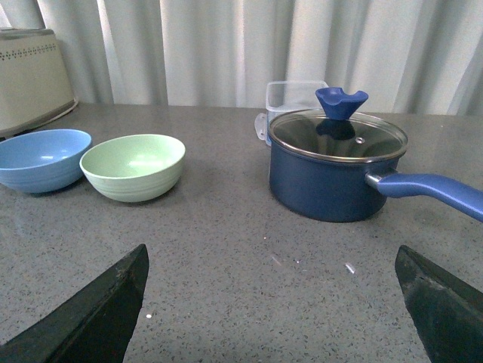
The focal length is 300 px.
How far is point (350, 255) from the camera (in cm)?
31.5
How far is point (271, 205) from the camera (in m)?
0.393
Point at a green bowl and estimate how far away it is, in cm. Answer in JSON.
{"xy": [133, 166], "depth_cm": 45.7}
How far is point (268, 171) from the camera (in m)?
0.473
